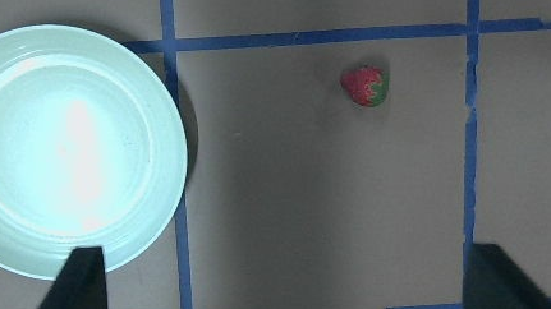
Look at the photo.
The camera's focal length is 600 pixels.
To be level with the pale green plate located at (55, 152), the gripper must still advance 30.1 cm.
